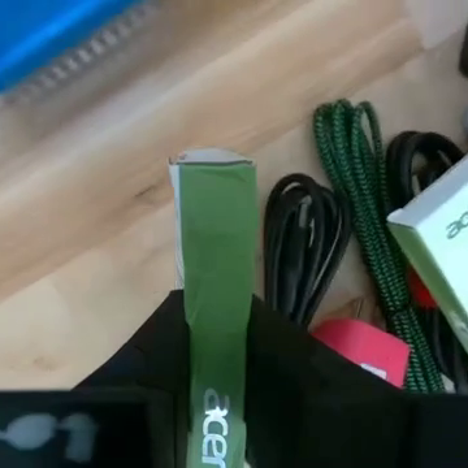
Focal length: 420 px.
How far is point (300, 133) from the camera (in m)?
0.194
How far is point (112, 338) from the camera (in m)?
0.215
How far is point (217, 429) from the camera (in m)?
0.087
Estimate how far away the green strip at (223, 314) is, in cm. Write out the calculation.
Actual size ~ 1.2 cm
Edges: (186, 316), (248, 314)
Size in the image = sqrt((248 - 186)**2 + (316 - 314)**2) = 62 px
Depth = focal length * actual size / size in the image = 420 * 1.2 / 62 = 8.1 cm
